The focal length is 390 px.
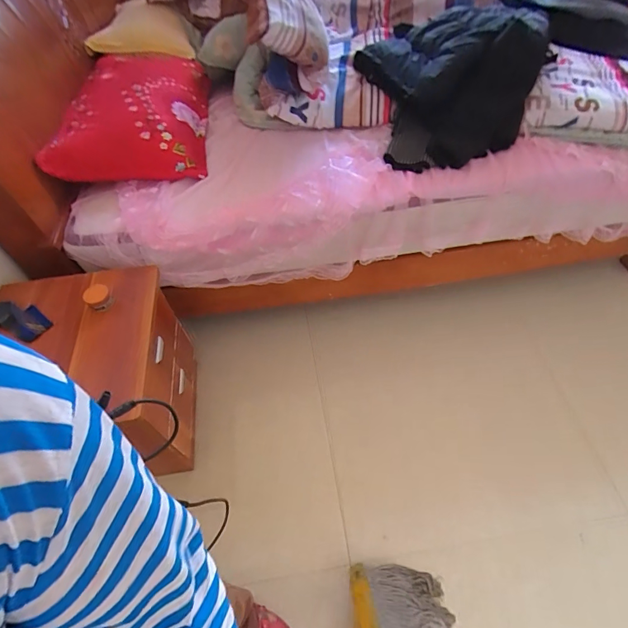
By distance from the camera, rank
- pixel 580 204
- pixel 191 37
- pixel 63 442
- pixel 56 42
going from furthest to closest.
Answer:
1. pixel 191 37
2. pixel 56 42
3. pixel 580 204
4. pixel 63 442

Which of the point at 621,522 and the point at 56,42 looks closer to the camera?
the point at 621,522

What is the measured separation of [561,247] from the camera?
1299 millimetres

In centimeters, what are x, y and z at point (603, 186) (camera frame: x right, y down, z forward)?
(81.2, -35.8, 109.0)

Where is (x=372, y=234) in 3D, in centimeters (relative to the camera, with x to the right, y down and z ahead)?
(16.6, -22.3, 109.3)

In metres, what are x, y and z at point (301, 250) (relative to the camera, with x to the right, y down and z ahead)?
(-0.036, -0.184, 1.116)

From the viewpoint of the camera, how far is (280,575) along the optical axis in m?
1.04

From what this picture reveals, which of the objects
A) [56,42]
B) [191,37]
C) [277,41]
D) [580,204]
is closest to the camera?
[277,41]

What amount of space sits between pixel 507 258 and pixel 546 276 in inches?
15.44

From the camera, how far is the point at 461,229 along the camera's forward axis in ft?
3.63

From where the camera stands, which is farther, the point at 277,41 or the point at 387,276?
the point at 387,276

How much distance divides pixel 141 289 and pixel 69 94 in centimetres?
72.4

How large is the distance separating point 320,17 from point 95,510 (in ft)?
4.09

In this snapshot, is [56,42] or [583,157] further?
[56,42]

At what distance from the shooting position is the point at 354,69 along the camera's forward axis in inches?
50.24

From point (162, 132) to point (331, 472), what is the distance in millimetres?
1123

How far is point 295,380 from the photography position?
4.689ft

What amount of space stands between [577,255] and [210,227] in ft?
4.01

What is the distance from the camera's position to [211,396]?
1.46m

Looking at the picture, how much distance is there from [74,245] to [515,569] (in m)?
1.43

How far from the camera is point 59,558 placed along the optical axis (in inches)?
6.86

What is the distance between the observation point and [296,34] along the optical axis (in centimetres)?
97.9

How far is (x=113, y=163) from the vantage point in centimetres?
109.3
